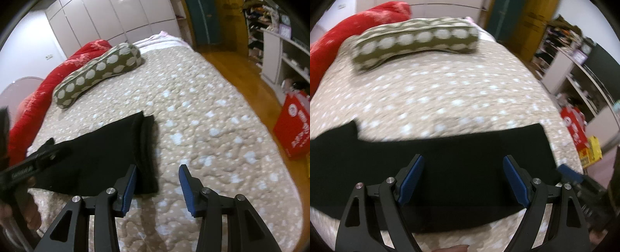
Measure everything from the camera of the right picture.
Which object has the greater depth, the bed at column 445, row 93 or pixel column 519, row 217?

I think the bed at column 445, row 93.

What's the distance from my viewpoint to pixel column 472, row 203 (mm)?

About 115 mm.

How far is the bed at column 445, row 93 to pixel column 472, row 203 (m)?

About 0.180 m apart.

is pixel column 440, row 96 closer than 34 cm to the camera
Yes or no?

yes

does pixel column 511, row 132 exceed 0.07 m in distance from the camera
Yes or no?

yes

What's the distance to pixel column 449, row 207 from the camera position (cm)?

10.9 cm or so.

